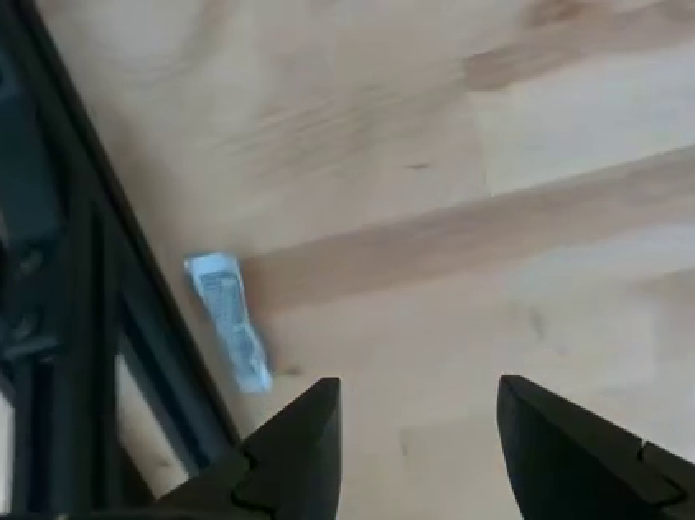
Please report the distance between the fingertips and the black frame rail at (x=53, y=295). Something like 4.2 inches.
